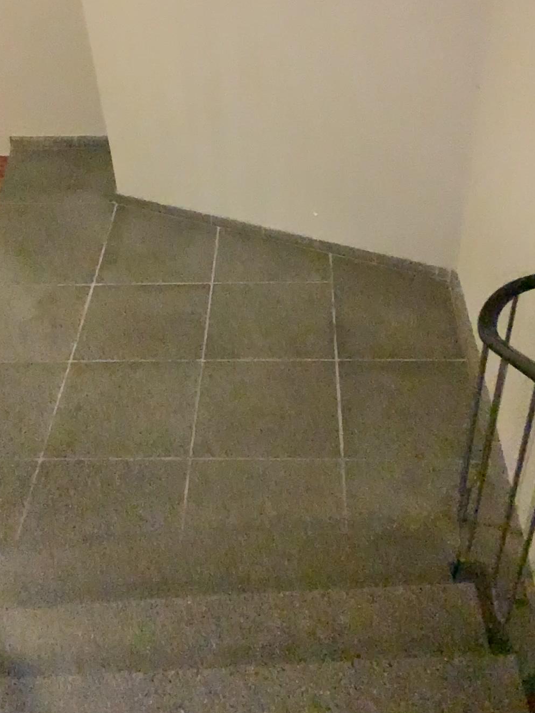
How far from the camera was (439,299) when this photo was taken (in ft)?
12.9

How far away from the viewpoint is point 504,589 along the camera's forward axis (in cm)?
277

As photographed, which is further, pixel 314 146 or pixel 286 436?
pixel 314 146

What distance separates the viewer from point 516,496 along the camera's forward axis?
9.47 ft

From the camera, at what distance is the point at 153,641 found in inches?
92.9

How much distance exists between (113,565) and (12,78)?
3208 mm

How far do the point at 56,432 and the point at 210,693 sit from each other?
1559 millimetres

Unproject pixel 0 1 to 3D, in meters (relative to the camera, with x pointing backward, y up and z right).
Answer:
(-4.53, 1.94, -1.46)

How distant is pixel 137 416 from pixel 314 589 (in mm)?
1195

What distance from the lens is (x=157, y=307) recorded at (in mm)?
3963

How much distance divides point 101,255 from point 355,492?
6.21ft

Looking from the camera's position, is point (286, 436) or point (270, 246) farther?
point (270, 246)

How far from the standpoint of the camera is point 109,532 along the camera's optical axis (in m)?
2.98

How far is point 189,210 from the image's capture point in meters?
4.49

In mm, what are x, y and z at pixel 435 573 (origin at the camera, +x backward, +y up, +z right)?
(-2710, -665, 518)

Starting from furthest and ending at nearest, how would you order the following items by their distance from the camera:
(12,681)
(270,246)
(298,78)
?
(270,246), (298,78), (12,681)

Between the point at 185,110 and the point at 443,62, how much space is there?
1.31m

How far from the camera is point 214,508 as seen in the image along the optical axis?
3089mm

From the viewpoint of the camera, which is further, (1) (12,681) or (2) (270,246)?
(2) (270,246)

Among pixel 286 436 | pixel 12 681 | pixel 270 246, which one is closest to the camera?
pixel 12 681

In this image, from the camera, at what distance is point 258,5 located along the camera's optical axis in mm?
3550

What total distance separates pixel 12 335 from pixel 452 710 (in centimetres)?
253

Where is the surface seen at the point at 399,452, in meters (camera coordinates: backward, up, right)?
(-3.30, -0.36, 0.50)
